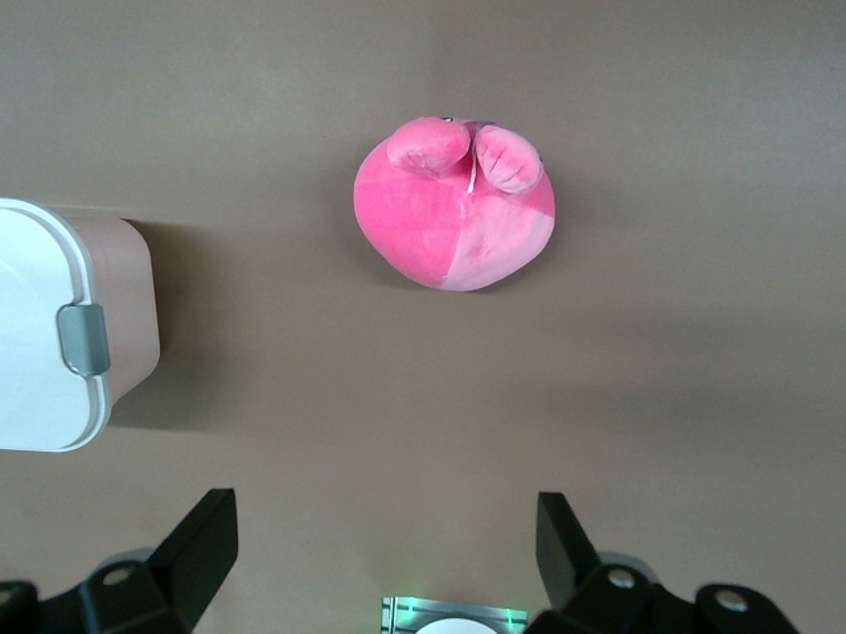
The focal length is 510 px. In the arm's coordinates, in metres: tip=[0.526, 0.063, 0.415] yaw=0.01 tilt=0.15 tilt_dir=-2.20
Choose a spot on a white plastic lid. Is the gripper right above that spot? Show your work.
White plastic lid: at (54, 346)
Where the gripper would land: (445, 285)
Offset right in the image ≈ -0.339 m
Offset up in the image ≈ -0.028 m
Image right, in the arm's axes = (cos(yaw), sin(yaw)) = (cos(0.01), sin(0.01)) = (1.000, 0.010)
Image up, in the arm's axes = (-sin(yaw), cos(yaw)) = (-0.010, 1.000)
Move = offset right × image right + offset up × image up = -0.339 × (1.000, 0.010) + (-0.028) × (-0.010, 1.000) = (-0.339, -0.031) m
Target = tip + move = (0.526, 0.063) + (-0.339, -0.031) = (0.187, 0.032) m
Length of the move = √((-0.339)² + (-0.031)²) = 0.340 m
Lined up (within 0.02 m)? 0.340 ≥ 0.02, so no
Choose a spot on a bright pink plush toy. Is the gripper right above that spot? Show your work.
Bright pink plush toy: at (454, 192)
Where the gripper would land: (445, 285)
Offset right in the image ≈ 0.013 m
Offset up in the image ≈ 0.100 m
Image right, in the arm's axes = (cos(yaw), sin(yaw)) = (cos(0.01), sin(0.01)) = (1.000, 0.010)
Image up, in the arm's axes = (-sin(yaw), cos(yaw)) = (-0.010, 1.000)
Move = offset right × image right + offset up × image up = 0.013 × (1.000, 0.010) + 0.100 × (-0.010, 1.000) = (0.012, 0.100) m
Target = tip + move = (0.526, 0.063) + (0.012, 0.100) = (0.538, 0.163) m
Length of the move = √(0.012² + 0.100²) = 0.101 m
Lined up (within 0.02 m)? 0.101 ≥ 0.02, so no
